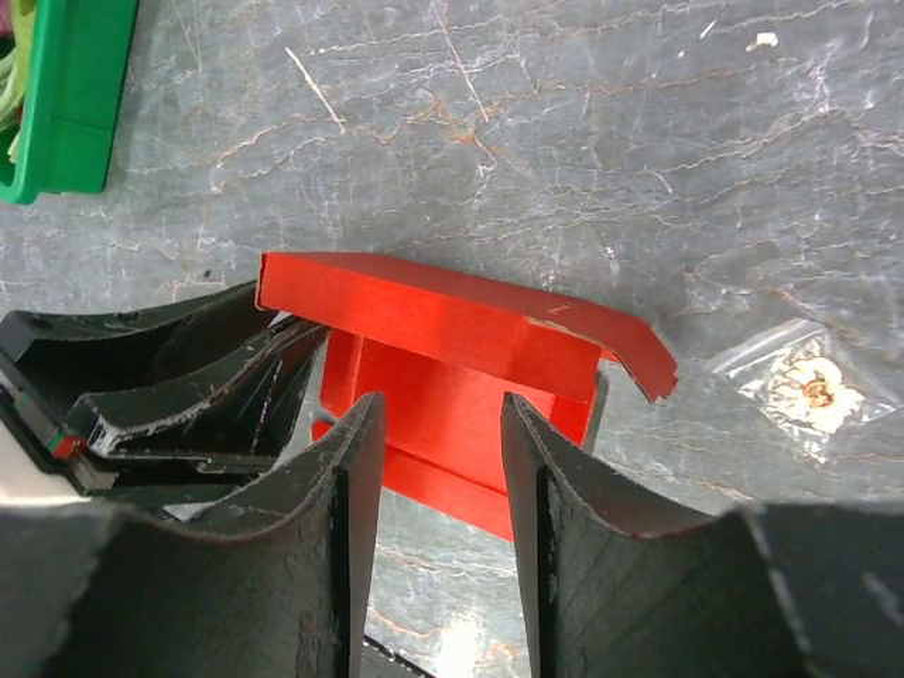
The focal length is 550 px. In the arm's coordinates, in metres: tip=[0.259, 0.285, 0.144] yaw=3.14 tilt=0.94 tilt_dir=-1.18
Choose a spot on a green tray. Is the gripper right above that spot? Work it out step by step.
Green tray: at (82, 36)
Spot straight below the gripper: (503, 387)
Offset right in the picture ≈ -0.306 m
Offset up in the picture ≈ 0.211 m
Picture right, in the arm's axes = (cos(yaw), sin(yaw)) = (cos(3.14), sin(3.14)) = (-1.000, 0.002)
Picture up, in the arm's axes = (-sin(yaw), cos(yaw)) = (-0.002, -1.000)
Move = offset right × picture right + offset up × picture up = -0.306 × (-1.000, 0.002) + 0.211 × (-0.002, -1.000) = (0.306, -0.212) m
Target = tip + move = (0.259, 0.285) + (0.306, -0.212) = (0.565, 0.073) m
Distance to move = √(0.306² + (-0.212)²) = 0.372 m
Lined up (within 0.02 m)? 0.372 ≥ 0.02, so no
